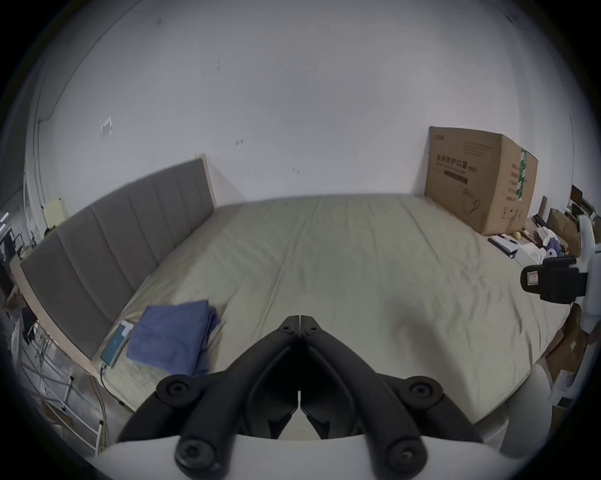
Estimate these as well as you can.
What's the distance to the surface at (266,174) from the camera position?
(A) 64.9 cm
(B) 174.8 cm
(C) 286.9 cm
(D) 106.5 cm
D
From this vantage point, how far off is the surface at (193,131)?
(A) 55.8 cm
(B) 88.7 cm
B
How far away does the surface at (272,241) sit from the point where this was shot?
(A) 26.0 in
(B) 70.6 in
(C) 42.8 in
A
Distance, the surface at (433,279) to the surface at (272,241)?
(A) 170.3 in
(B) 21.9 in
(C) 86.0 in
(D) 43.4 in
B
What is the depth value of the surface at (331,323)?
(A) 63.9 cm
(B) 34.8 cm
B
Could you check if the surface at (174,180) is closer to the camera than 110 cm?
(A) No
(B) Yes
B
